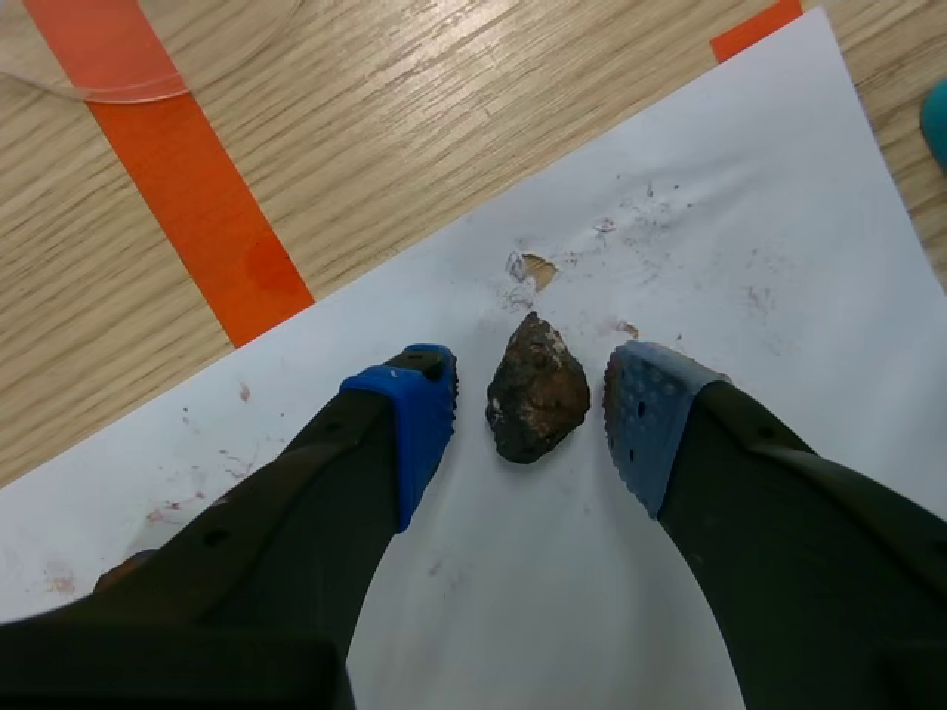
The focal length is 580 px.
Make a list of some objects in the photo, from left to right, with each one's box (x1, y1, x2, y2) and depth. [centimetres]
- white paper sheet: [0, 10, 947, 710]; 11.9 cm
- clear plastic lid: [0, 0, 302, 102]; 11.6 cm
- orange tape strip: [24, 0, 314, 346]; 11.9 cm
- dark brown rock: [487, 312, 590, 463]; 10.4 cm

